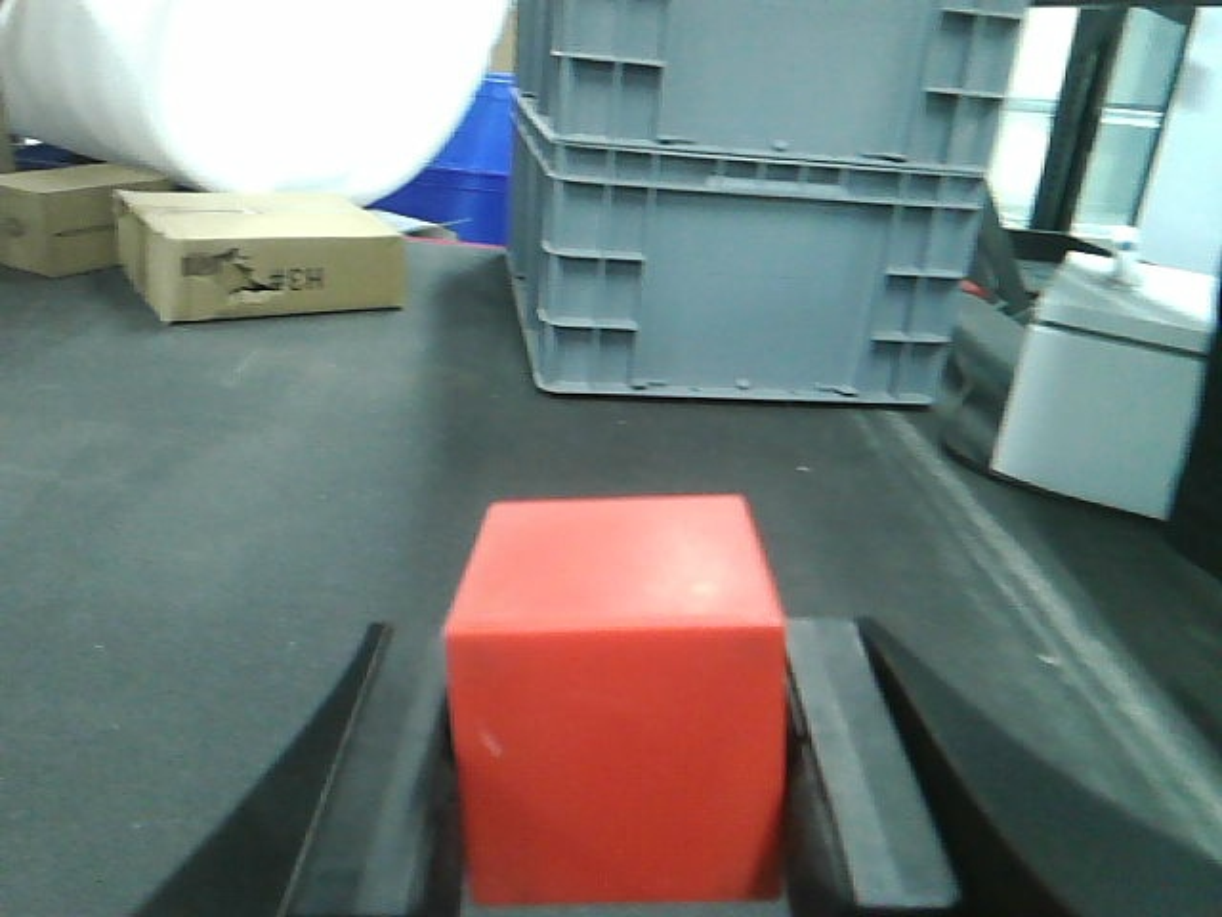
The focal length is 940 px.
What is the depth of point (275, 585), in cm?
55.5
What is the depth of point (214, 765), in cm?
41.9
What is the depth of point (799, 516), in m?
0.70
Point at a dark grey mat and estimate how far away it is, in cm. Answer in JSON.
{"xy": [230, 497], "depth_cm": 64.8}
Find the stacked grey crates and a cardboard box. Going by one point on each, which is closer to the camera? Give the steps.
Stacked grey crates: pixel (743, 211), depth ≈ 82.5 cm
Cardboard box: pixel (268, 256), depth ≈ 97.9 cm
Compare the depths: 82.5 < 97.9
Answer: stacked grey crates
